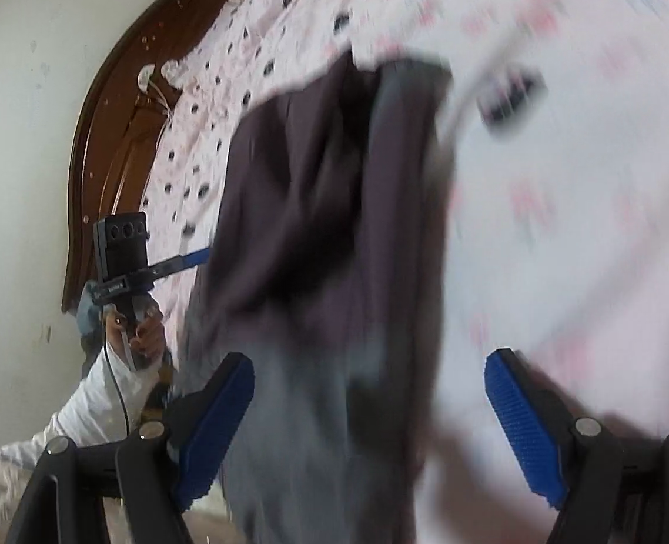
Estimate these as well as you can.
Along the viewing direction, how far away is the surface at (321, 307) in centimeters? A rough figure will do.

19 cm

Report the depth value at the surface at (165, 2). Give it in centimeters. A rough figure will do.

129 cm

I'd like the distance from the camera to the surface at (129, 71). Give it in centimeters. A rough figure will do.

131 cm

